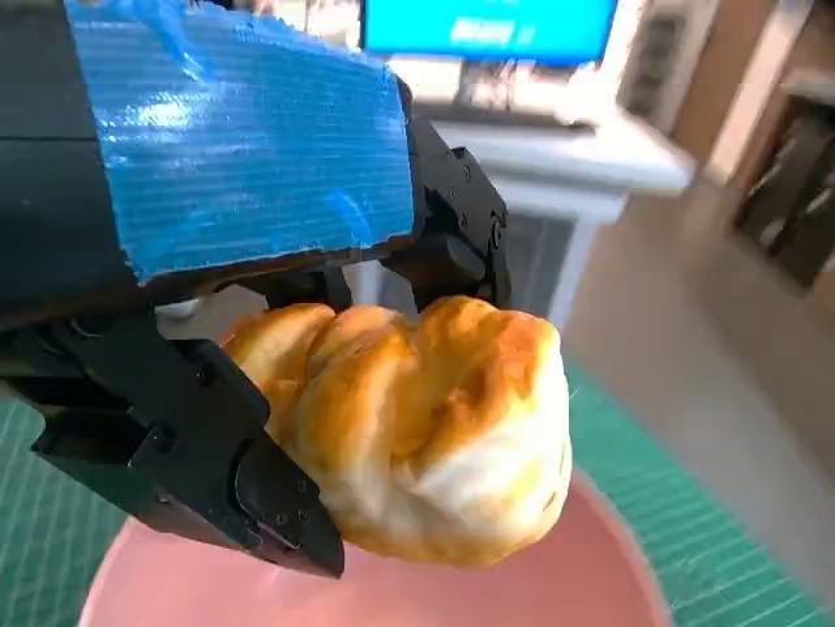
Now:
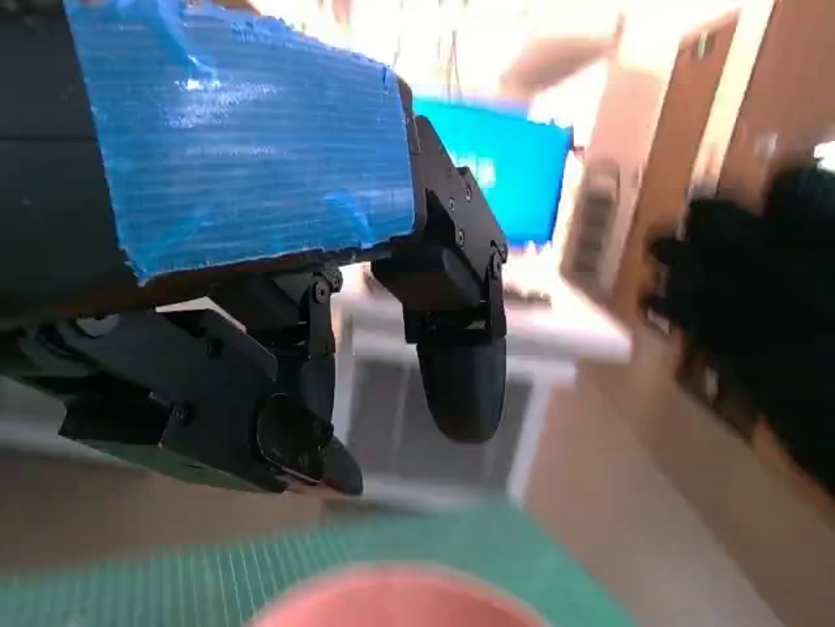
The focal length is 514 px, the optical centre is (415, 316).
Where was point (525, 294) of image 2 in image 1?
[568, 122]
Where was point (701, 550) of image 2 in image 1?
[742, 397]
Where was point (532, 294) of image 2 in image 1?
[578, 122]
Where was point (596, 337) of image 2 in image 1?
[651, 170]
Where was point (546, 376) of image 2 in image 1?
[590, 211]
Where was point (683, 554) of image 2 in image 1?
[723, 401]
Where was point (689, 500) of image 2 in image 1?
[735, 350]
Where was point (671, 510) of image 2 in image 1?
[715, 359]
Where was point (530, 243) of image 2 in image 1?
[579, 64]
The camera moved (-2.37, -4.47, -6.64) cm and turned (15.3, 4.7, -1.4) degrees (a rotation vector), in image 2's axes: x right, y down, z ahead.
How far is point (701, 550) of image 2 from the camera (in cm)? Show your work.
Same point in image 1: (742, 397)
Lens distortion: small
Without the rotation = (742, 397) rotated by (-15.3, -4.7, 1.4) degrees = (705, 548)
Shift in x = 705 − 701 = 4 px, too small to triangulate
Depth ≈ 162.6 cm
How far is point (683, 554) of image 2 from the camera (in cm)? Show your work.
Same point in image 1: (723, 401)
Lens distortion: small
Without the rotation = (723, 401) rotated by (-15.3, -4.7, 1.4) degrees = (687, 552)
Shift in x = 687 − 683 = 4 px, too small to triangulate
Depth ≈ 160.1 cm
